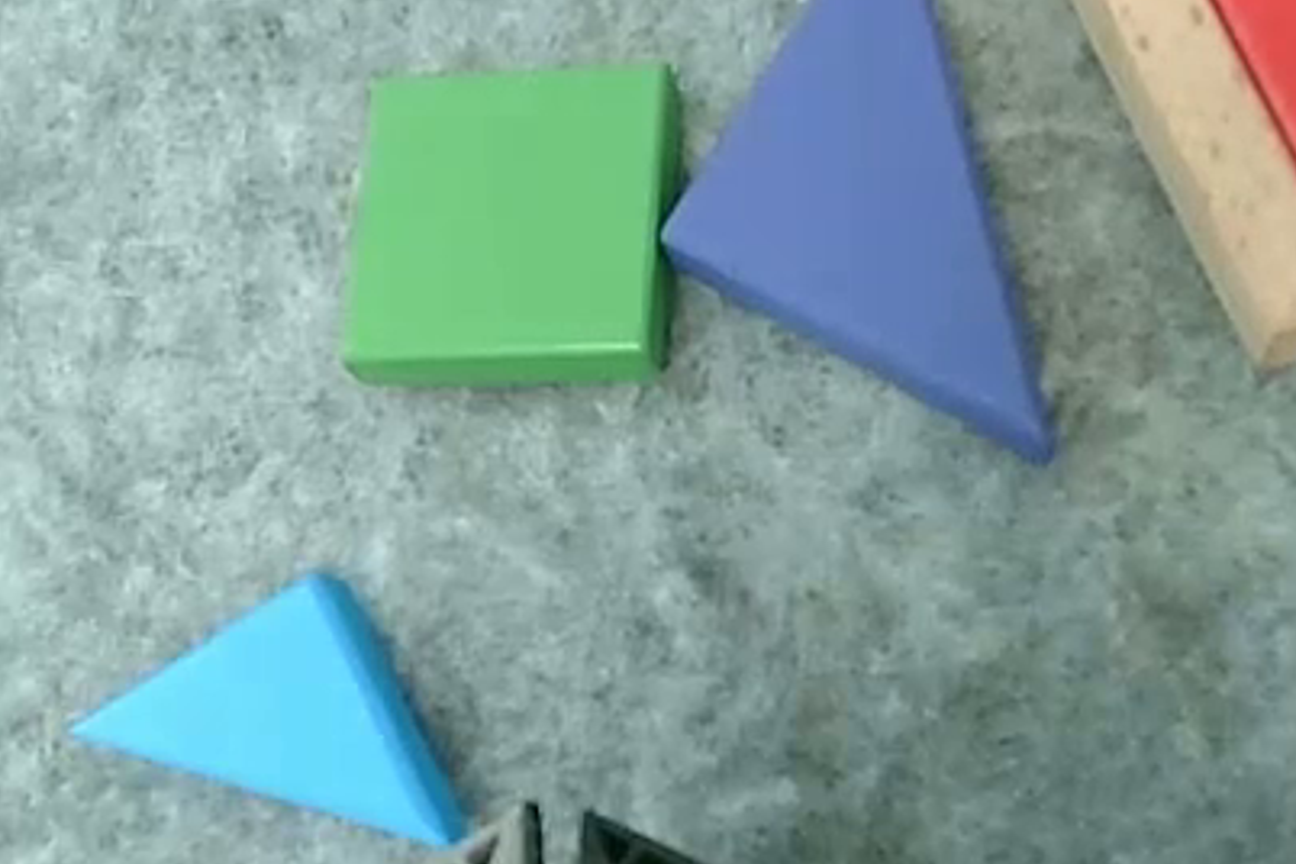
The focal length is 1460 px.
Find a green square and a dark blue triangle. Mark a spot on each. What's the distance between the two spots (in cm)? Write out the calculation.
Green square: pixel (507, 220), depth ≈ 16.1 cm
Dark blue triangle: pixel (872, 182), depth ≈ 15.5 cm
Difference across the image ≈ 3.9 cm
Depth difference = 16.1 - 15.5 = 0.6 cm
Straight-line distance = √(difference across the image² + depth difference²) = √(3.9² + 0.6²) = 3.9 cm
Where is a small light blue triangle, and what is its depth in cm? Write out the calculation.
Pixel: (278, 710)
Edges: (264, 793), (328, 577)
Size in pixels = √((328 - 264)² + (793 - 577)²) = 225 px
Physical size ≈ 2.3 cm
Distance = focal length × physical size / size in pixels = 1460 × 2.3 / 225 = 14.9 cm
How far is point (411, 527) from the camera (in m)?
0.161
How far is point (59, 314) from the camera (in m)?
0.174
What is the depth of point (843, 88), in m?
0.158
